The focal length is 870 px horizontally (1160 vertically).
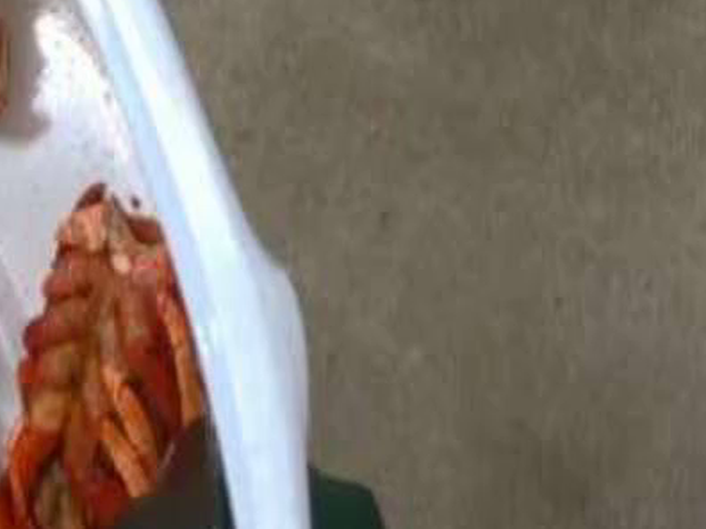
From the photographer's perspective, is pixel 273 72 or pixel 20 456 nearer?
pixel 20 456

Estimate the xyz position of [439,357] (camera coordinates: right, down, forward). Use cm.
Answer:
(6.5, 5.7, 72.8)

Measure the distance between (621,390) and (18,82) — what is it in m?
0.599

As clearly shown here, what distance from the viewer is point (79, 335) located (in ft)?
0.529

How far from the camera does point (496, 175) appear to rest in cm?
71.2

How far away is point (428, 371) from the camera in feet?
2.394

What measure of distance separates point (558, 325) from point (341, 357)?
0.545 feet

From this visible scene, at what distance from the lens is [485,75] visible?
70.9 centimetres

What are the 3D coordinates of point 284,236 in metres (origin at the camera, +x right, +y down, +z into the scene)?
(-0.059, -0.017, 0.735)

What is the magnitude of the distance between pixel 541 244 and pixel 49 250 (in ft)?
1.874

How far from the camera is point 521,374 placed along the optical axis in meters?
0.716

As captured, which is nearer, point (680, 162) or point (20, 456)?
point (20, 456)

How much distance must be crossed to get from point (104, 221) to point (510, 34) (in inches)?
22.56

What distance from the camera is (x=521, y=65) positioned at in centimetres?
70.5

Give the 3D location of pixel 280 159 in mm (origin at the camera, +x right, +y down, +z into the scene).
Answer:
(-62, -65, 742)

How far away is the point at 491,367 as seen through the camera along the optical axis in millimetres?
720

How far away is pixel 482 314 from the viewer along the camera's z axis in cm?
71.9

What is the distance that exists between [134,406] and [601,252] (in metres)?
0.584

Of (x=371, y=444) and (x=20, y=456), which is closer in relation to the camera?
(x=20, y=456)

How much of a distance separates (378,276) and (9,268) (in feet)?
1.864

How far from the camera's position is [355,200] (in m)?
0.733
